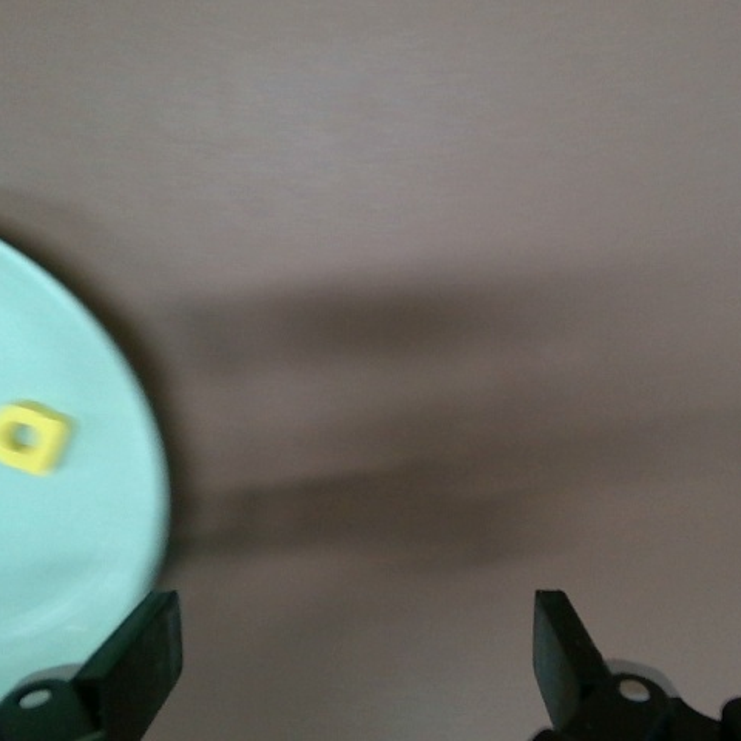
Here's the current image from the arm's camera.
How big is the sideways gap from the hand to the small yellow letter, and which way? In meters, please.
left by 0.126
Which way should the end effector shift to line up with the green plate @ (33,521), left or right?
left
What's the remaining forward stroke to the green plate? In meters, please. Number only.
0.065
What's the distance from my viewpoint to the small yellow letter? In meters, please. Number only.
0.219
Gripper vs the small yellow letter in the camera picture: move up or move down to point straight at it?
up
